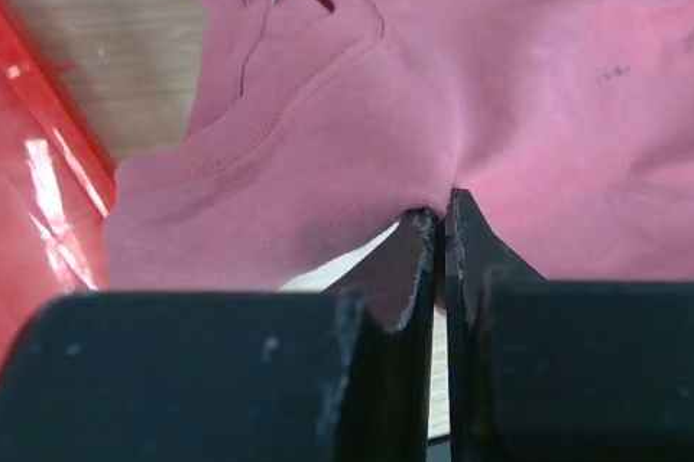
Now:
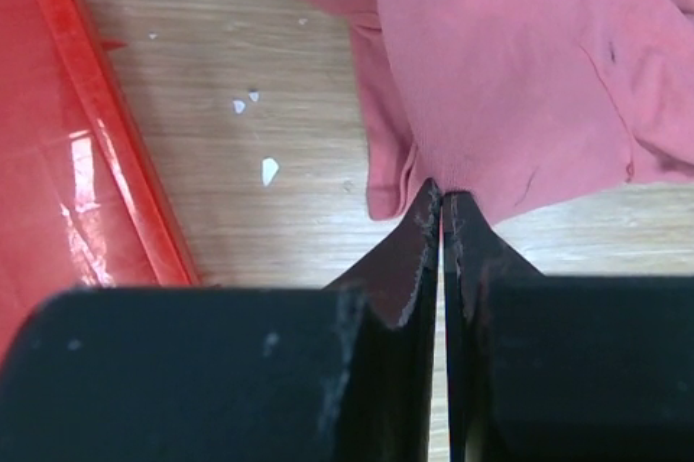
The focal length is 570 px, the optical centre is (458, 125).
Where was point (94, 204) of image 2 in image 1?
[70, 222]
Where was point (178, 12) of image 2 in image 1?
[122, 25]
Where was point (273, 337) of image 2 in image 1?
on the gripper
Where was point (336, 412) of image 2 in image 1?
on the gripper
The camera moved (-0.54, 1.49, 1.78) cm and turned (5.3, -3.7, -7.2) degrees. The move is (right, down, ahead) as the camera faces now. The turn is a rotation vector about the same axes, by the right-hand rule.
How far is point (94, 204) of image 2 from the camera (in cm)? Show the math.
In image 1: (70, 222)
Lens distortion: small
With the camera's turn undone = (70, 222) rotated by (-5.3, 3.7, 7.2) degrees = (104, 226)
Shift in y = 226 - 204 = 22 px
Pixels from centre = 226 - 125 = 101 px
Depth = (focal length * move down - pixels from centre * move ahead) / shift = (570 * 1.49 - 101 * 1.78) / 22 = (849.3 - 179.78) / 22 = 669.52 / 22 = 30.4 cm
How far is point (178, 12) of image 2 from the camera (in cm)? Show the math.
In image 1: (122, 25)
Lens distortion: small
With the camera's turn undone = (122, 25) rotated by (-5.3, 3.7, 7.2) degrees = (185, 44)
Shift in y = 44 - 12 = 32 px
Pixels from centre = 44 - 125 = -81 px
Depth = (focal length * move down - pixels from centre * move ahead) / shift = (570 * 1.49 - (-81) * 1.78) / 32 = (849.3 - (-144.18)) / 32 = 993.48 / 32 = 31.0 cm
